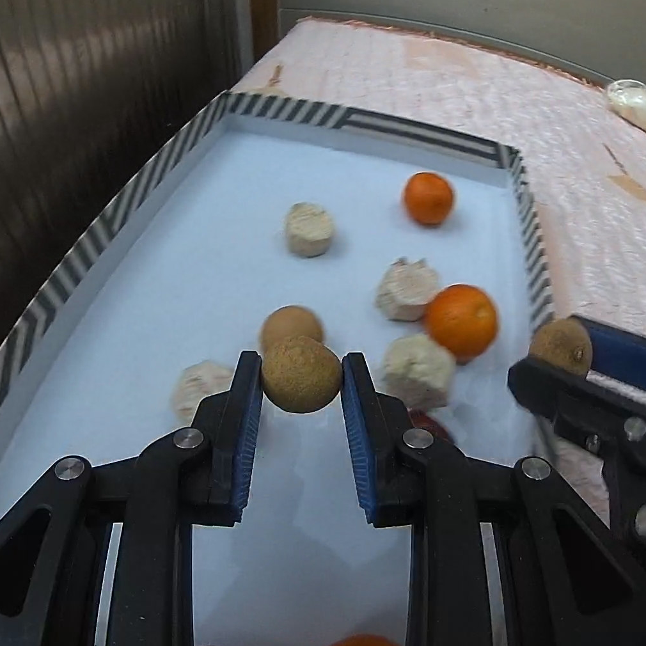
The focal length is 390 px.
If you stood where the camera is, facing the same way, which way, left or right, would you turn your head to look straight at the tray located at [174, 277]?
Left.
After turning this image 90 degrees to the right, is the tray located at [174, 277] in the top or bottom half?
Top.
